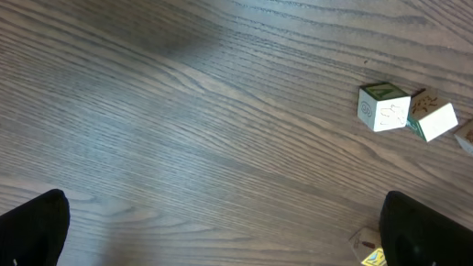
I want to know how far the small wooden block @ <432, 120> is from the camera.
1: 21.9 inches
2: 10.2 inches
3: 4.8 inches
Answer: 2
How much left-right adjustment before the fingers are lined up with the small wooden block @ <432, 120>?
1: right: 7.4 inches
2: left: 7.4 inches
Answer: 1
